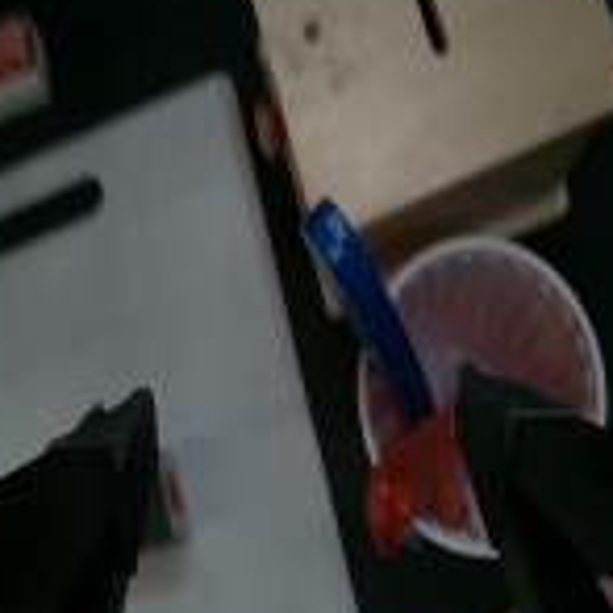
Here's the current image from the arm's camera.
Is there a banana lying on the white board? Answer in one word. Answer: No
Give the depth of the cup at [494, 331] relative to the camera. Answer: Looking through the camera, the cup at [494, 331] is about 336mm away.
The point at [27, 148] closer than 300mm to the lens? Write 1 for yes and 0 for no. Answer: 0
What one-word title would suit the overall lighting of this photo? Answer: Dim
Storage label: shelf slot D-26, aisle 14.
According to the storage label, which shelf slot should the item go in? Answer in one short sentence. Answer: It should go in shelf slot D-26.
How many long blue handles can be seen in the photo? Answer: Just one
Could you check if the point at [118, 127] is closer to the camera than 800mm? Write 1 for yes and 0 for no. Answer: 1
